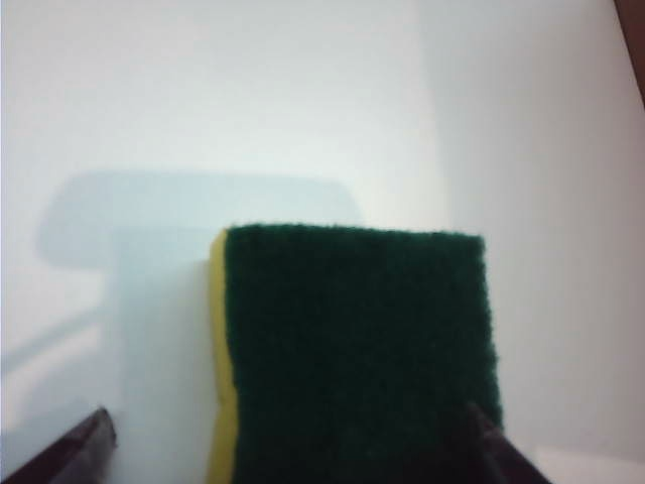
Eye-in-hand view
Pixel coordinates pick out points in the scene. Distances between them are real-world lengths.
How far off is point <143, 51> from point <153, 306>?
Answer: 2.8 inches
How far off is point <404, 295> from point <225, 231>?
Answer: 1.8 inches
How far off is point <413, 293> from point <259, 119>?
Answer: 2.8 inches
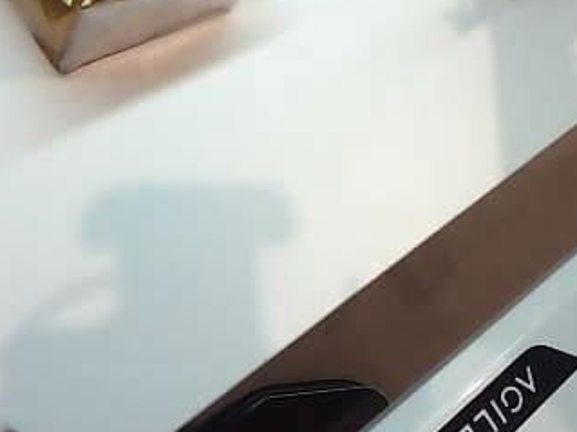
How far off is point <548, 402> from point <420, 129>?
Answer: 6.6 inches
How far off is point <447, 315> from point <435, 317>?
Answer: 0.9 inches
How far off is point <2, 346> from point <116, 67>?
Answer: 5.4 inches
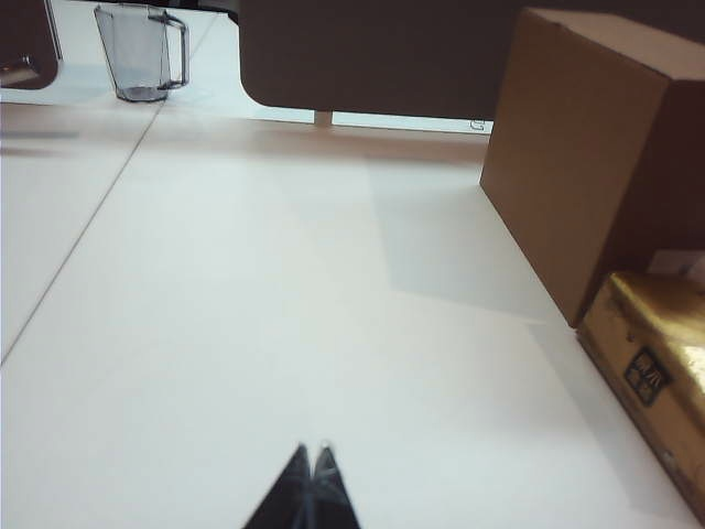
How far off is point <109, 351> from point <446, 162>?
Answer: 16.6 inches
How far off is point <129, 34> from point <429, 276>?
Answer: 18.4 inches
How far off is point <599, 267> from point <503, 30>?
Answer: 15.3 inches
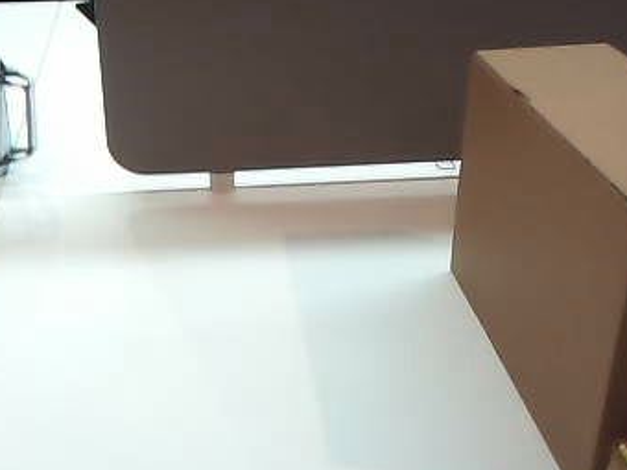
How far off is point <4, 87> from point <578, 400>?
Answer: 20.8 inches
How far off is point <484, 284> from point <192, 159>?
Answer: 11.2 inches
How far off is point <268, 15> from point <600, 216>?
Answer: 14.2 inches
